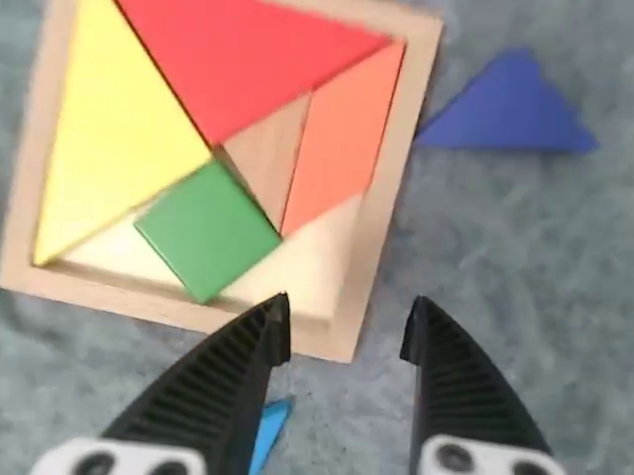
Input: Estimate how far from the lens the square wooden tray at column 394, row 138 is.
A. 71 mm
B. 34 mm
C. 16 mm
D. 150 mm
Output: D
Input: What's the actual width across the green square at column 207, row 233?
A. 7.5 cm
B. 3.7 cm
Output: B
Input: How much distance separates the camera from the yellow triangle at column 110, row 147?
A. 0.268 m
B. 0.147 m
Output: B
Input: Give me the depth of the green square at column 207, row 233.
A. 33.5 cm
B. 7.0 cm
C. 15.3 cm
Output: C
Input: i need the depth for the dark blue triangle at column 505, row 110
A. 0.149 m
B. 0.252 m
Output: A
